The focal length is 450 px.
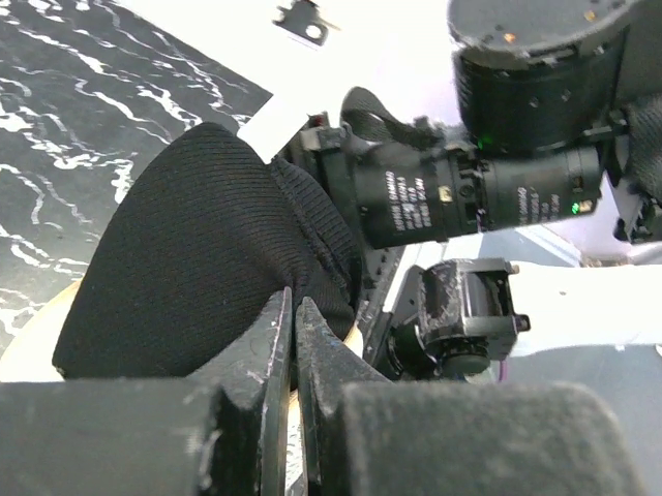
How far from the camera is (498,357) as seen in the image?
356mm

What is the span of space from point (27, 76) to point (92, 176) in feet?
0.48

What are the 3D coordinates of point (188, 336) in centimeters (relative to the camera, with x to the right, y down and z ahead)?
(-4.6, 2.8, 14.1)

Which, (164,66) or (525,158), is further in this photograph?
(164,66)

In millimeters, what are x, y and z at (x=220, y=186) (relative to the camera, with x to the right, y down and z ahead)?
(-38, -21, 153)

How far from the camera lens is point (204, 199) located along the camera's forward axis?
151 mm

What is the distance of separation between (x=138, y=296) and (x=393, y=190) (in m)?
0.12

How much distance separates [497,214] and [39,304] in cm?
35.6

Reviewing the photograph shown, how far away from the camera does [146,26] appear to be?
0.56m

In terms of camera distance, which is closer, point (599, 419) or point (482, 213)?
point (599, 419)

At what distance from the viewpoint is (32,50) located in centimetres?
47.4

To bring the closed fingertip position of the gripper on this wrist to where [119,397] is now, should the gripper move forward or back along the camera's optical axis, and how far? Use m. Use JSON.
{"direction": "back", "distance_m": 0.116}

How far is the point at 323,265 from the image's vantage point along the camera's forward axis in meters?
0.17

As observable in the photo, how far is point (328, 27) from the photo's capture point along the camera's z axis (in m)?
0.21

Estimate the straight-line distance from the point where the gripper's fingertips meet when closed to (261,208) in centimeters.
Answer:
3.7

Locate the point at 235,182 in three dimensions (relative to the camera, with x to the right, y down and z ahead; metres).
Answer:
(-0.034, -0.023, 0.155)

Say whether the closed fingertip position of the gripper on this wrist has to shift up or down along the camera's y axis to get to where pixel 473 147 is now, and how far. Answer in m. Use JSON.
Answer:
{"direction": "up", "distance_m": 0.065}

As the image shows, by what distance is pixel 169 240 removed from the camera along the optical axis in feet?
0.47

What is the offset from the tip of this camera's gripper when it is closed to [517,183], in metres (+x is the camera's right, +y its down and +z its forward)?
(0.093, -0.048, 0.051)

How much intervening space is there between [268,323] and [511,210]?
0.460 ft

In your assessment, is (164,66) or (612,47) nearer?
(612,47)

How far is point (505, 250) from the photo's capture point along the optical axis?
1.975ft

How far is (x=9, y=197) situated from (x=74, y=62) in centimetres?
19.2

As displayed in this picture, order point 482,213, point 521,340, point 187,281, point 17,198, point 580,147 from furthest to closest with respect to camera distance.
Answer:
1. point 17,198
2. point 521,340
3. point 482,213
4. point 580,147
5. point 187,281

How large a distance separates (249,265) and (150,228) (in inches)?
1.38

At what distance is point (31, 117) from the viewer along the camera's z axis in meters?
0.43

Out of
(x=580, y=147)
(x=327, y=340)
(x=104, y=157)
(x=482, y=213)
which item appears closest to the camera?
(x=327, y=340)
